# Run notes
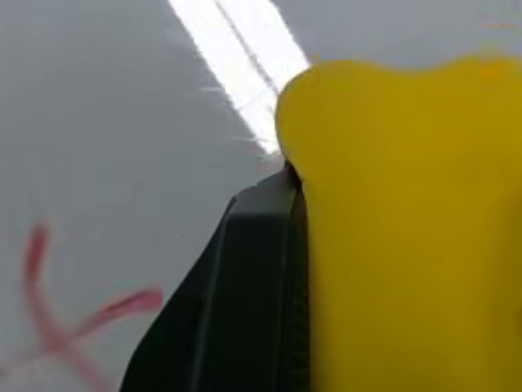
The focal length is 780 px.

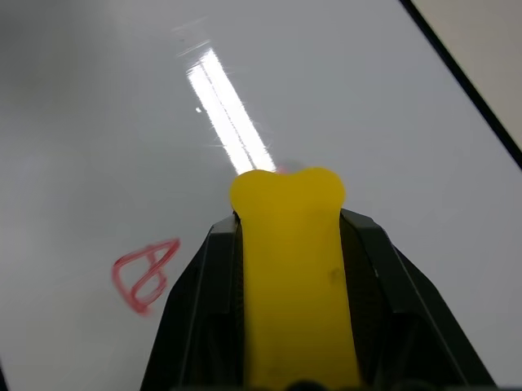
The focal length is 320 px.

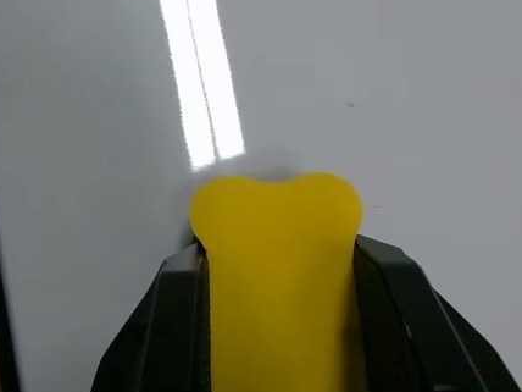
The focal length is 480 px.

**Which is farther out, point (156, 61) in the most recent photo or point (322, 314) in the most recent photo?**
Point (156, 61) in the most recent photo

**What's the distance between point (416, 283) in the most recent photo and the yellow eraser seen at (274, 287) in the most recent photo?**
25 mm

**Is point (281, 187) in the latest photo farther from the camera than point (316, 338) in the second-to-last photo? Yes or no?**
Yes

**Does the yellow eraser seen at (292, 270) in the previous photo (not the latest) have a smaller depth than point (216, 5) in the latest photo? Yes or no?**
Yes

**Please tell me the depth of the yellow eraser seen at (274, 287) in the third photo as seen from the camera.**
89 mm

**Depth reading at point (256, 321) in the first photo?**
70 mm

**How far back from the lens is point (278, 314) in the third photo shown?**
88 mm

